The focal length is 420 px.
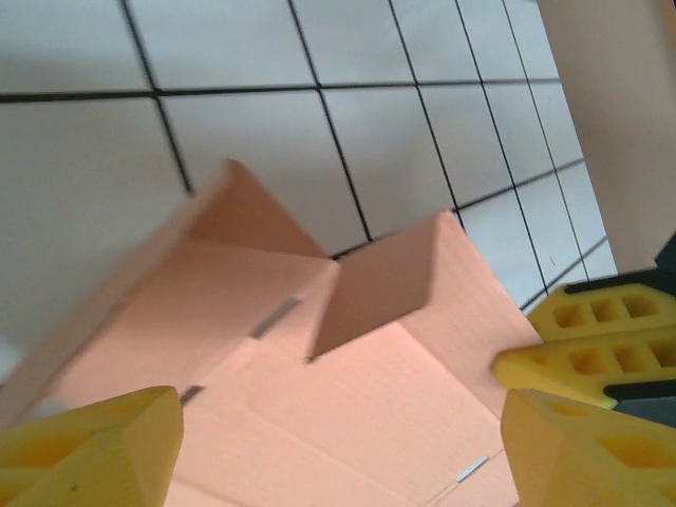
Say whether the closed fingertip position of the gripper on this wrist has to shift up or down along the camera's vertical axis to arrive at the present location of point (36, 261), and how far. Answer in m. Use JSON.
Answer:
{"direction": "up", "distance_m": 0.032}

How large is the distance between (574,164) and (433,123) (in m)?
0.260

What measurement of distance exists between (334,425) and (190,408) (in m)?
0.056

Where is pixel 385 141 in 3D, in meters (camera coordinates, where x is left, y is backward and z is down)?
(-0.033, -0.282, -0.078)

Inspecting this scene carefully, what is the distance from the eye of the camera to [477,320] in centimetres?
14.9

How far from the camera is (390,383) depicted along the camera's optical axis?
0.161m

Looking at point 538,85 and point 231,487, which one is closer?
point 231,487

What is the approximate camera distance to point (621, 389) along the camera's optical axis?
13.4 cm

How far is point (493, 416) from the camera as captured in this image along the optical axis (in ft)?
0.611

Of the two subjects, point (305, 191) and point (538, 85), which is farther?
point (538, 85)

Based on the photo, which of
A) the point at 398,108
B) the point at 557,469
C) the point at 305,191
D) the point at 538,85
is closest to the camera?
the point at 557,469

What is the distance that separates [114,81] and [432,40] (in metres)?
0.258

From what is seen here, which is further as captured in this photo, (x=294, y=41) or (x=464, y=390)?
(x=294, y=41)

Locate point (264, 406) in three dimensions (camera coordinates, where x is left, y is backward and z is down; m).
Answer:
(0.026, -0.153, 0.055)

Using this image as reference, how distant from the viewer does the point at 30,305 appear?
14.8cm

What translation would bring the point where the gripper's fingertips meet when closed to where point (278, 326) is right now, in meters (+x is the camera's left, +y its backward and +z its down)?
(0.021, -0.045, -0.011)

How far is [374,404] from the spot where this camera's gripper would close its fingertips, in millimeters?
77

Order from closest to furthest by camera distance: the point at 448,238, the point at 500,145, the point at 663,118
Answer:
the point at 448,238
the point at 500,145
the point at 663,118

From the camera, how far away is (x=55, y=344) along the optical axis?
0.475ft

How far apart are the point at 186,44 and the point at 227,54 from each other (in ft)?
0.071

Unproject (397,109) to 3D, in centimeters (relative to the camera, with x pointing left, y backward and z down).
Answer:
(-4.4, -29.7, -10.4)

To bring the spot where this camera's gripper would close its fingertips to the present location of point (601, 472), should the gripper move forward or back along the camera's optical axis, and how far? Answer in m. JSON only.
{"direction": "back", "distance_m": 0.032}

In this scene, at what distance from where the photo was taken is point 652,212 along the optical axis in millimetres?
517

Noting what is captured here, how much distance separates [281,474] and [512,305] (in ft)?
0.383

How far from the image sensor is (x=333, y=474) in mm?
183

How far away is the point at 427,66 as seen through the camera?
0.329 m

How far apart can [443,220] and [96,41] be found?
6.54 inches
